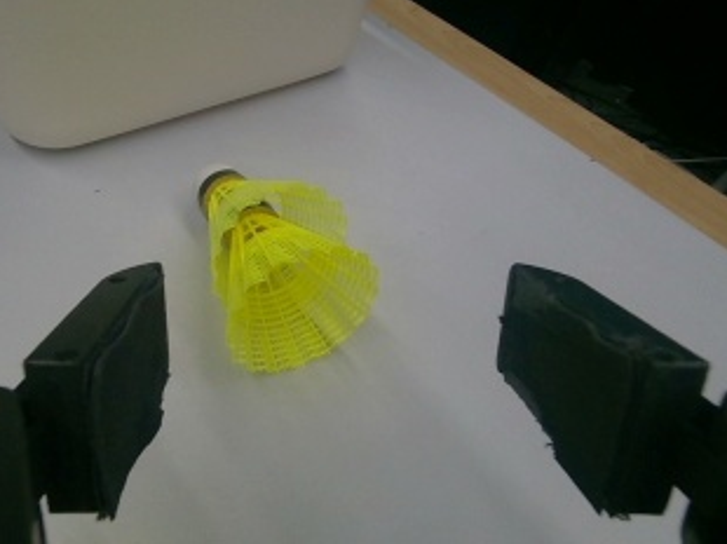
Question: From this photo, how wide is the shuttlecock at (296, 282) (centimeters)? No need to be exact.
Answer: 6

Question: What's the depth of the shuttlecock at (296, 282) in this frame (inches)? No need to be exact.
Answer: 9

